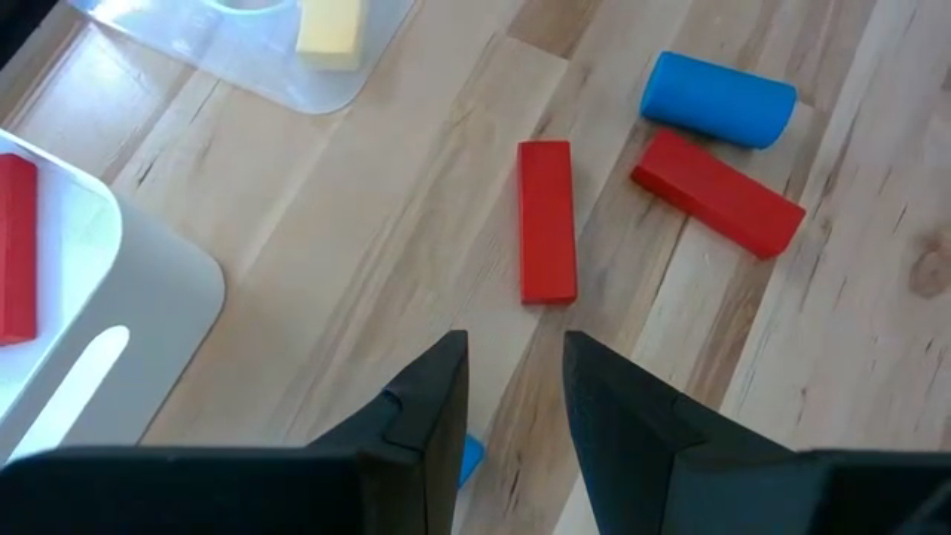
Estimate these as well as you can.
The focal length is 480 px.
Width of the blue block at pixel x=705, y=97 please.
Somewhere near 2.9 centimetres.
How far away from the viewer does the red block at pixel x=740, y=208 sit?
22.0 centimetres or so.
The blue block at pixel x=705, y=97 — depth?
About 22.2 centimetres.
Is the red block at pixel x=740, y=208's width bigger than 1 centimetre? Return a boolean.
True
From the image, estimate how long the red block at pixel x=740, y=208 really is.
About 7.5 centimetres, I think.
